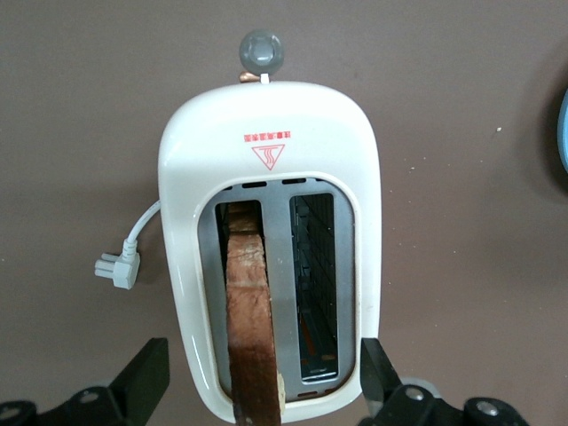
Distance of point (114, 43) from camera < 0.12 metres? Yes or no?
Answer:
no
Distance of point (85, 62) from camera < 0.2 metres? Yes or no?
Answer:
no
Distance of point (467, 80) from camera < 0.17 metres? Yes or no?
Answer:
no
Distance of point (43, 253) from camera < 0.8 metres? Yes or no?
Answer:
yes
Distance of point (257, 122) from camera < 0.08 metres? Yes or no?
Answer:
no
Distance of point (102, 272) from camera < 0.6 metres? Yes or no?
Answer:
yes
